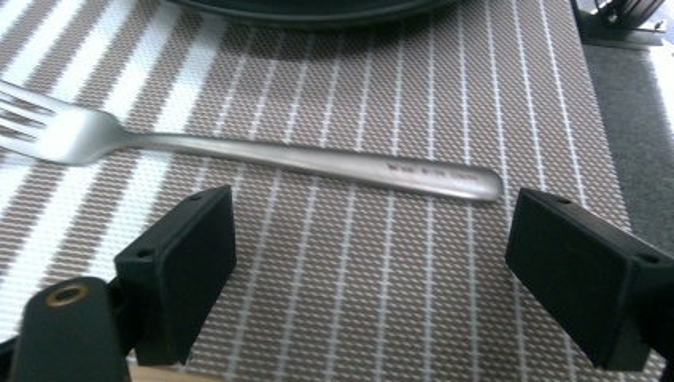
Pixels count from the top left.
Q: Between the steel fork at (302, 159) and the point at (312, 362), which is nearer the lens?
(A) the point at (312, 362) (B) the steel fork at (302, 159)
A: A
Q: Need depth of the point at (514, 72) from the camera.
(A) 273 millimetres (B) 136 millimetres
A: B
Q: Camera distance of the point at (646, 121)?
(A) 591 millimetres (B) 963 millimetres (C) 362 millimetres (D) 1571 millimetres
A: B
Q: What's the depth of the point at (264, 50) in this frame?
(A) 254 millimetres (B) 141 millimetres (C) 458 millimetres
A: B
Q: Seen from the camera, which is farther off, the point at (298, 107) or the point at (566, 27)?
(A) the point at (566, 27) (B) the point at (298, 107)
A: A
Q: Checking: how far is the point at (550, 169) from my camera right now?
(A) 290 millimetres (B) 74 millimetres (C) 116 millimetres (D) 183 millimetres
A: C
